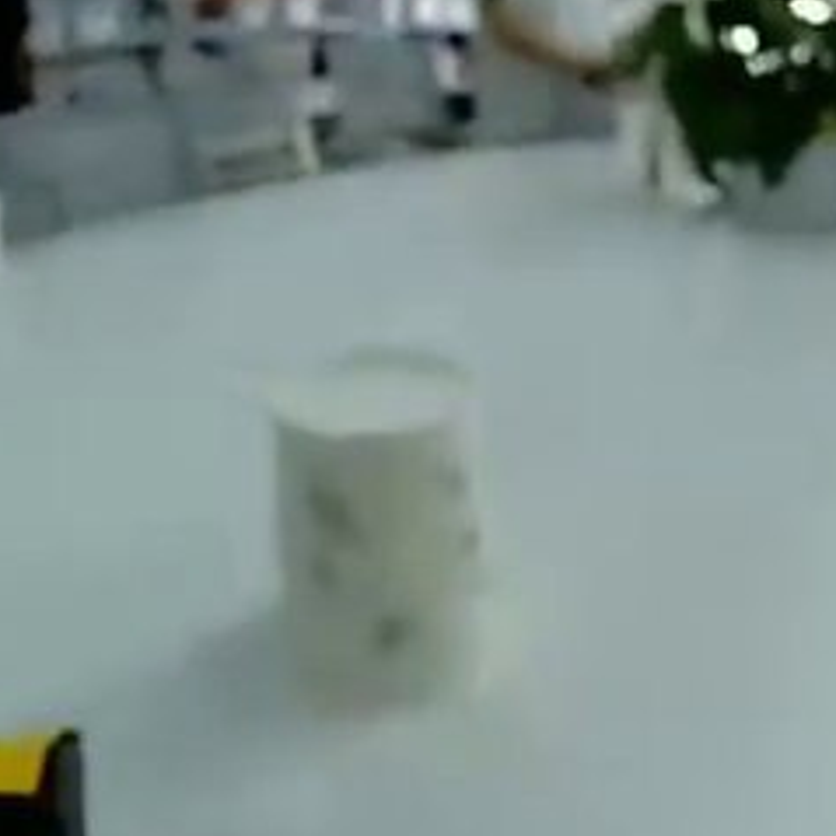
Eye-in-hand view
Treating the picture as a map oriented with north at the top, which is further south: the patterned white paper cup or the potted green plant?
The patterned white paper cup.
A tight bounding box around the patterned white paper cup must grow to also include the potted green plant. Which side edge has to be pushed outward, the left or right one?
Right.
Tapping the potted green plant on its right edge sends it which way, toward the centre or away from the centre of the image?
Toward the centre.
